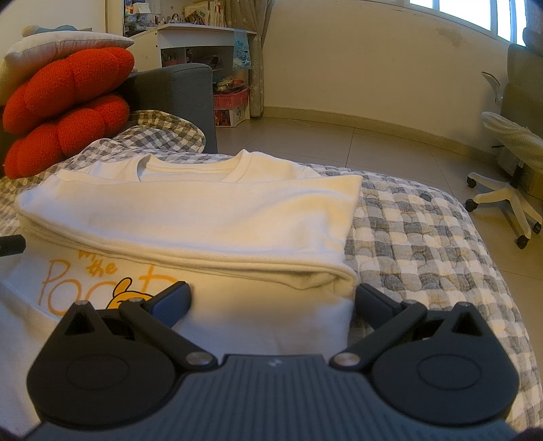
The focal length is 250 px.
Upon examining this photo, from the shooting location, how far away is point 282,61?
5.752ft

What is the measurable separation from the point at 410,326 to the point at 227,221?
14.4 centimetres

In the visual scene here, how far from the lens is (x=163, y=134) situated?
518 millimetres

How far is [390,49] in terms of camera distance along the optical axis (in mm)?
1403

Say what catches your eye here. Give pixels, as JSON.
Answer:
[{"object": "white office chair", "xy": [513, 133]}]

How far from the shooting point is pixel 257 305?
0.467ft

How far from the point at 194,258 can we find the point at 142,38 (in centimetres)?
128.9

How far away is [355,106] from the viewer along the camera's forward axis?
5.856 feet

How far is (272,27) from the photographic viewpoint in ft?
5.21

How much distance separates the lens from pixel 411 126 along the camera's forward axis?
1.69m

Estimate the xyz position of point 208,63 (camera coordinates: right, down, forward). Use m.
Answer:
(-0.488, -1.207, 1.565)

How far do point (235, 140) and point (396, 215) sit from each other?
60.42 inches

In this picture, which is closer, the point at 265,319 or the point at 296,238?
the point at 265,319

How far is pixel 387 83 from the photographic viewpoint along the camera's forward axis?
1.58m

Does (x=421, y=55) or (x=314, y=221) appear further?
(x=421, y=55)

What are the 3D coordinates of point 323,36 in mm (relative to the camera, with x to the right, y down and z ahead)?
(390, -1460, 1521)

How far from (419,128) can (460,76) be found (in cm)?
60.5

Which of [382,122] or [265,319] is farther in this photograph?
[382,122]
